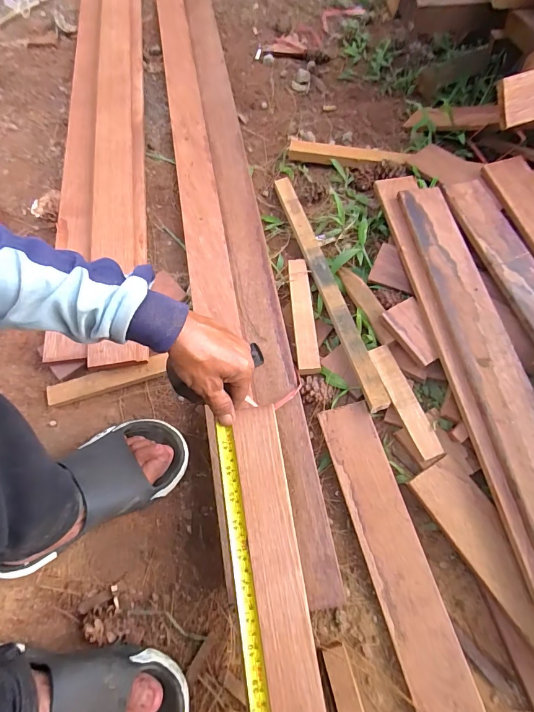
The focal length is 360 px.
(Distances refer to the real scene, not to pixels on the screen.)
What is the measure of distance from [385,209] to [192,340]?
41.7cm

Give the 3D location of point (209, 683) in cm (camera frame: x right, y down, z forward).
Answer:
(-6.1, 34.6, 37.7)

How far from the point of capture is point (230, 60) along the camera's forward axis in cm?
84.7

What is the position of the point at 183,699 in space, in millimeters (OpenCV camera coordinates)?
(-84, 342, 356)

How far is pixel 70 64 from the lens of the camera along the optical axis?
2.578 ft

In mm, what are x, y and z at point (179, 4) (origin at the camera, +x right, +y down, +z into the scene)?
(-206, -822, 839)

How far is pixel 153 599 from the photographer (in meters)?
0.413

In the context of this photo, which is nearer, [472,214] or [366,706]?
[366,706]

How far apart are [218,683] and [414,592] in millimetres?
230

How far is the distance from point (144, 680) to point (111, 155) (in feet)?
2.459

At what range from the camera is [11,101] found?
74.3 centimetres

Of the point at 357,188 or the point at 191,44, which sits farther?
the point at 191,44

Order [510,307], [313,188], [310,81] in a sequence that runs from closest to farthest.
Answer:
1. [510,307]
2. [313,188]
3. [310,81]

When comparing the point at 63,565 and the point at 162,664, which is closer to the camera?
the point at 162,664

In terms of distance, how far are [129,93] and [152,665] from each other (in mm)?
932

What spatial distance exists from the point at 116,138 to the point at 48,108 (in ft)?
0.822

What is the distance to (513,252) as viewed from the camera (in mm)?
521

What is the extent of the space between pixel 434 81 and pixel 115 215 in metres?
0.719

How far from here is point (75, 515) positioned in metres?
0.384

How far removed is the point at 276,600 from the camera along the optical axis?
0.328 m

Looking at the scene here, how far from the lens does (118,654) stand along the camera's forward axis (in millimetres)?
375

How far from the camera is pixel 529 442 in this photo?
405 mm

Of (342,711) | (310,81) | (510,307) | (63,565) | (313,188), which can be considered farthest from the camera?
(310,81)
